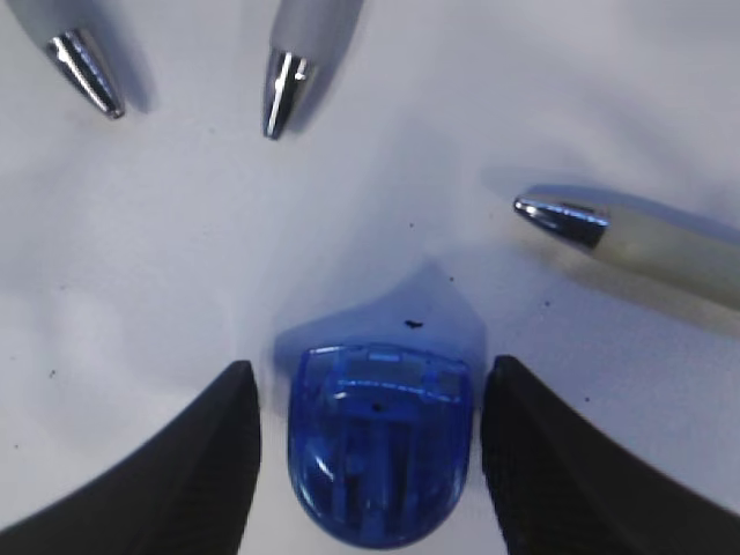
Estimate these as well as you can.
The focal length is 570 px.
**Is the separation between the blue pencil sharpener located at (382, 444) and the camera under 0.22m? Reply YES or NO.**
YES.

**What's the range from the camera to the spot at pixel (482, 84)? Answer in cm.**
11.0cm.

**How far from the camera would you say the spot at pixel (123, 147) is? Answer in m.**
0.119m.

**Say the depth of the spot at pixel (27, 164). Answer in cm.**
12.2cm.

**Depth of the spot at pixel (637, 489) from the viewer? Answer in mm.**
72mm.

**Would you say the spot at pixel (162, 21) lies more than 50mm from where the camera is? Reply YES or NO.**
YES.

